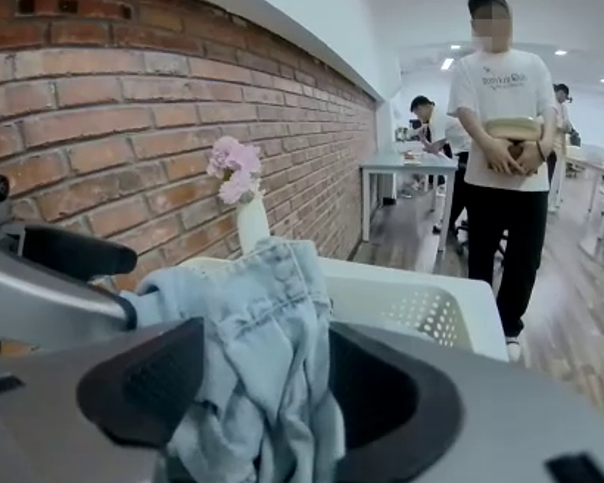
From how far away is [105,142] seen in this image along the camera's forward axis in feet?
0.873

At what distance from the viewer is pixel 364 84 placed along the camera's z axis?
1476mm

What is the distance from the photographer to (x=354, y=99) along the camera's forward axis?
1574 mm

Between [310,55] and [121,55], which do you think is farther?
[310,55]

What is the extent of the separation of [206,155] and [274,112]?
0.350 metres

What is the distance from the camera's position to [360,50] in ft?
3.957

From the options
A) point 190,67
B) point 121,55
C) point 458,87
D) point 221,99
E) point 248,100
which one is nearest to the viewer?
point 121,55

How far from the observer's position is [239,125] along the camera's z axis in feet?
1.807

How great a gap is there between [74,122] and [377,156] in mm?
2349

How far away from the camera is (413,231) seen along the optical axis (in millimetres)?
2199

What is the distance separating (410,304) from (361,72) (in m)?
1.569

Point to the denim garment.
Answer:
[252,329]

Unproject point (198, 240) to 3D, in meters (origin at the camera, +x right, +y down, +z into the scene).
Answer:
(-0.243, 0.001, 0.488)

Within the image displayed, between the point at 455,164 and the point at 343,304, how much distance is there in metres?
1.959

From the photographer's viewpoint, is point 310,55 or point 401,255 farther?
point 401,255

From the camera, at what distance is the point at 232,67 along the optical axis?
0.481m

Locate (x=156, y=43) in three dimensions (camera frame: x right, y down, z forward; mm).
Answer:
(-285, -400, 288)

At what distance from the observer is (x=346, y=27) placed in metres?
0.931
